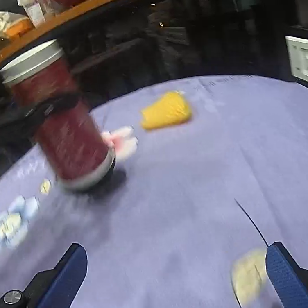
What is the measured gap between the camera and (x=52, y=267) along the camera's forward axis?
269 millimetres

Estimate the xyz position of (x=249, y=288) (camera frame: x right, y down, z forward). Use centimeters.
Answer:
(7.4, 10.5, 16.7)

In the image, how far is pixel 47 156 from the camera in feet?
0.862

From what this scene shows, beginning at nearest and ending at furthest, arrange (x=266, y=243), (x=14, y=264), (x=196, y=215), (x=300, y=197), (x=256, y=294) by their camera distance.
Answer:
(x=256, y=294)
(x=266, y=243)
(x=300, y=197)
(x=196, y=215)
(x=14, y=264)

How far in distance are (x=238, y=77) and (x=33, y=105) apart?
1.399 feet

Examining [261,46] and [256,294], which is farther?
[261,46]

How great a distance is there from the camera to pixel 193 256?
0.214 m

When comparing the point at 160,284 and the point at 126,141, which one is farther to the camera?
the point at 126,141

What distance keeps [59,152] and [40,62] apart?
0.096m

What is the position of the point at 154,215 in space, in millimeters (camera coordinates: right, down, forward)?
(0, 69, 276)

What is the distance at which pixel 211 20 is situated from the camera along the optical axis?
57.48 inches

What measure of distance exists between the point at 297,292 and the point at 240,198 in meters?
0.179

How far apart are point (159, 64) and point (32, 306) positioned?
200.0 centimetres

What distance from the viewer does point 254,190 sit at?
9.71 inches

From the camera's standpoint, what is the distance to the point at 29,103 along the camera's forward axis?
0.224 metres

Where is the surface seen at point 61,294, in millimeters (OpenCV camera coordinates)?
(-38, 54, 84)

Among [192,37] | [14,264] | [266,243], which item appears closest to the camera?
[266,243]

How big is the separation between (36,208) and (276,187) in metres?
0.372

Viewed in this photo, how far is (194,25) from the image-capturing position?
1.558 meters

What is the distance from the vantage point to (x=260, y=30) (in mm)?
1265

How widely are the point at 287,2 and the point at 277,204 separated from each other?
4.109 ft

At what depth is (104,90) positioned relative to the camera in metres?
1.509

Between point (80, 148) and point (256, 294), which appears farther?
point (80, 148)
